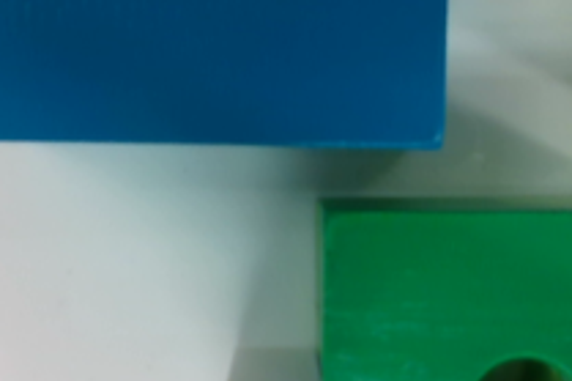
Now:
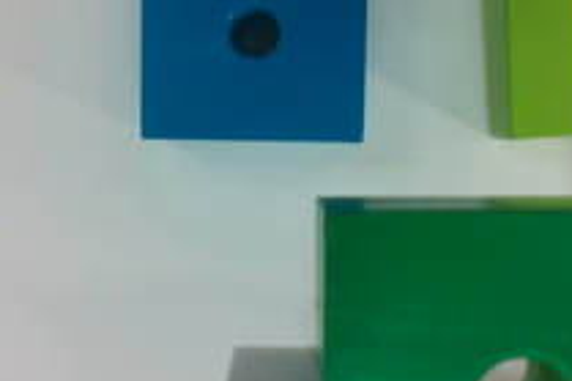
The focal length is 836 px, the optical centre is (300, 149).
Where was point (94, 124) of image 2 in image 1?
out of view
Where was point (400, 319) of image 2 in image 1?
moved
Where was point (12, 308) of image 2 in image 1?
out of view
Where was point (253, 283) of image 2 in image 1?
out of view
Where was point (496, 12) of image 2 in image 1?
out of view
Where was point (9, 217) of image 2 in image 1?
out of view
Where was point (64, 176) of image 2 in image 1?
out of view
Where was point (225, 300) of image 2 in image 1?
out of view
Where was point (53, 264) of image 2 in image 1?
out of view
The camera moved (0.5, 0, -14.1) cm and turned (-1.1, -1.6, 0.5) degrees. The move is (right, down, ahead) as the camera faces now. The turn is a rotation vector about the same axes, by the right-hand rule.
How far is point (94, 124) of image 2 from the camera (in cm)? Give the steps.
Match in image 1: out of view, so can't triangulate
Depth ≈ 29.0 cm
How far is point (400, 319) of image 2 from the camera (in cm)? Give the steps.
Match in image 1: it moved, so can't triangulate
Depth ≈ 11.6 cm
